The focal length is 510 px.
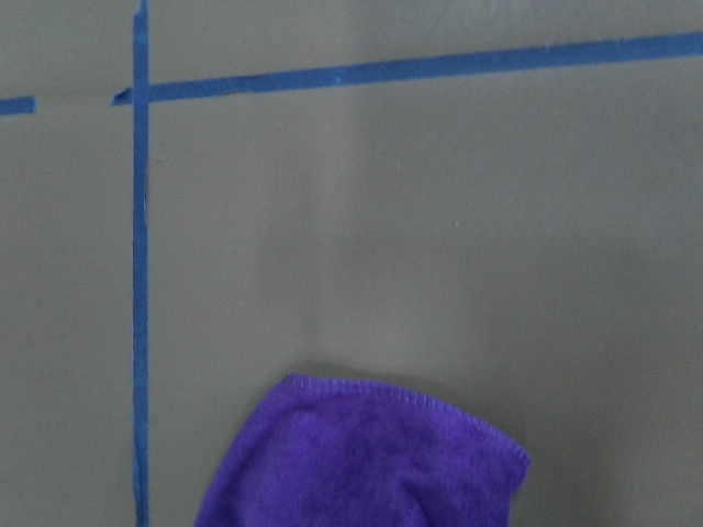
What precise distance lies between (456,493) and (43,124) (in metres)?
0.301

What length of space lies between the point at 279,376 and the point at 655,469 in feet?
0.593

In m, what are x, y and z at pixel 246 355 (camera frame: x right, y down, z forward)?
(-0.057, 0.050, 0.271)

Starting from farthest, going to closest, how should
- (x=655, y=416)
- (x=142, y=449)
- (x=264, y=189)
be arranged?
(x=142, y=449) > (x=264, y=189) > (x=655, y=416)

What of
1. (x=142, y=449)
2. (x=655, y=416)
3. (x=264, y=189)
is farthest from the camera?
(x=142, y=449)

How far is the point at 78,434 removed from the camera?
0.297 meters

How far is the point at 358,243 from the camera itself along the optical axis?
255 mm

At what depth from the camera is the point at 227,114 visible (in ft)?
0.885

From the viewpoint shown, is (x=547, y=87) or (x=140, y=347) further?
(x=140, y=347)

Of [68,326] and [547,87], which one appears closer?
[547,87]

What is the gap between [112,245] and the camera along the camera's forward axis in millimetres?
289

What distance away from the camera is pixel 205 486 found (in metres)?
0.278

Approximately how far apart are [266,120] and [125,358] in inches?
6.12

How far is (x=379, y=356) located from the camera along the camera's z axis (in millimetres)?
254

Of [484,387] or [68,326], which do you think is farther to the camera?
[68,326]

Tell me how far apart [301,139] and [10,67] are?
0.193 meters

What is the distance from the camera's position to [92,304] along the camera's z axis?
0.293 m

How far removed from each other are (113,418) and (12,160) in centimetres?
16.6

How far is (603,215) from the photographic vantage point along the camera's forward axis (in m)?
0.227

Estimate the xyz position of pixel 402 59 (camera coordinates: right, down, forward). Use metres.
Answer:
(0.024, -0.098, 0.247)

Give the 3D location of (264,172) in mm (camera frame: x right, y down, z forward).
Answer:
(-46, -47, 266)

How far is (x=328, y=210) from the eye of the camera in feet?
0.846

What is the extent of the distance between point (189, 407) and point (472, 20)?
247 millimetres
